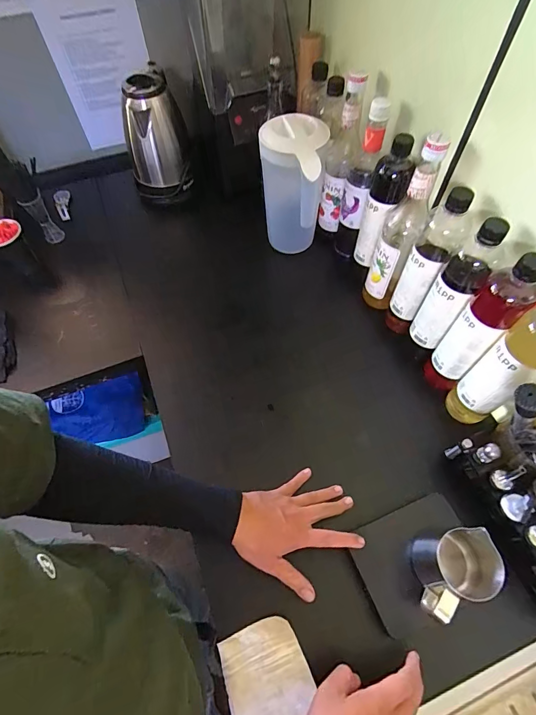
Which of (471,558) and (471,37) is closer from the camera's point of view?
(471,558)

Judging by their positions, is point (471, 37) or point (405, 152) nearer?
point (405, 152)

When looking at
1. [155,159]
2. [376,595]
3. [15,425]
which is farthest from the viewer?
[155,159]

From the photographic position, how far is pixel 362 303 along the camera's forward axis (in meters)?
0.720

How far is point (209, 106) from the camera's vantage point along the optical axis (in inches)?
30.38

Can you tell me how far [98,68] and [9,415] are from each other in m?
0.915

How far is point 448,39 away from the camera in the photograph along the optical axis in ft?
2.175

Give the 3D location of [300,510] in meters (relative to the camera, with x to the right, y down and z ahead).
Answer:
(0.044, 0.208, 0.486)

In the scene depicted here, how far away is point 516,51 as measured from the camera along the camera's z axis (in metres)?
0.388

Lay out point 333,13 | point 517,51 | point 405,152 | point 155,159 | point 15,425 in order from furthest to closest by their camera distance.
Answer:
point 155,159
point 333,13
point 405,152
point 517,51
point 15,425

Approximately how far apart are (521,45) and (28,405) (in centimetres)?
64.2

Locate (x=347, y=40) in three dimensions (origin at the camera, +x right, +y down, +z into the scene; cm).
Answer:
(14.3, -57.2, 64.6)

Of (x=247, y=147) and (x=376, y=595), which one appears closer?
(x=376, y=595)

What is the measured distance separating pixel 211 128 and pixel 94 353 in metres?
0.572

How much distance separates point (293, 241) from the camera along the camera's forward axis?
0.792 meters

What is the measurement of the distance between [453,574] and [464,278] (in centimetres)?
38.9

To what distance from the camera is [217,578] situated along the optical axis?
66.2 cm

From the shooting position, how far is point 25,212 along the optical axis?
77.6 cm

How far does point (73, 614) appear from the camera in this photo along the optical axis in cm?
25.0

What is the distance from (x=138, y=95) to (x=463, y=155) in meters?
0.638

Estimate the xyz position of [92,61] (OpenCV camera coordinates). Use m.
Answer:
(-0.404, -0.682, 0.826)

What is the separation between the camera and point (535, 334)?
41.4 cm

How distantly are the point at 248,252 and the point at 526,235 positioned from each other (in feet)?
1.918
